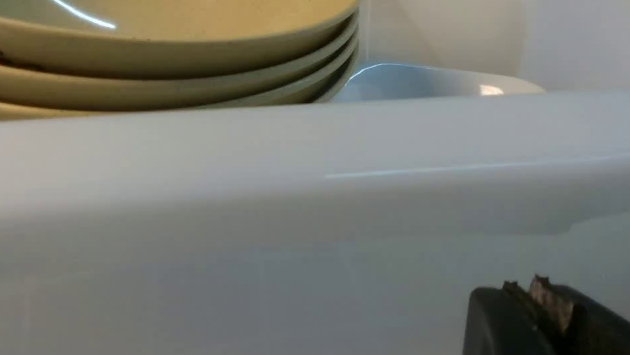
- the point at (519, 183) range from camera: 13.3 centimeters
- the point at (447, 57) depth value: 45.9 centimeters
- the point at (185, 121) camera range: 13.6 centimeters
- less depth (the point at (151, 303) vs the point at (367, 219)): the point at (367, 219)
- the point at (197, 256) distance from viewpoint: 13.6 centimeters
